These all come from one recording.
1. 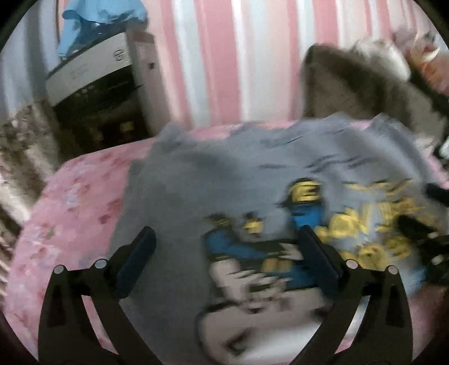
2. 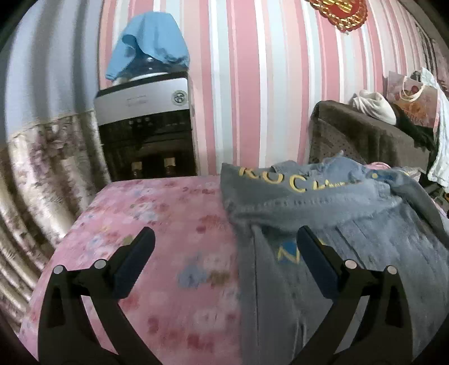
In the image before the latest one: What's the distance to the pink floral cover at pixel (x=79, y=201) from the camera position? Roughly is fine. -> 21 centimeters
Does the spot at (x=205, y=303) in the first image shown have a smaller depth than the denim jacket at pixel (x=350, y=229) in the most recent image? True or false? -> True
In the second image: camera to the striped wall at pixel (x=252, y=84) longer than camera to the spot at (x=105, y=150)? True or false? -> True
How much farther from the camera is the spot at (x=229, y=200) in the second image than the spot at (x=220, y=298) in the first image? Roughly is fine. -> 24 centimeters
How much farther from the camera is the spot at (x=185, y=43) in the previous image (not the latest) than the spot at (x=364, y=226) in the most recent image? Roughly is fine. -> 30 centimeters
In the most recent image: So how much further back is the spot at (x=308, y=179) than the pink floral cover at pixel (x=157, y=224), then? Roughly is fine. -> 5 centimeters
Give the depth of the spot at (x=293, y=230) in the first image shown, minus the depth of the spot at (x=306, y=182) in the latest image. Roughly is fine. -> -22 centimeters
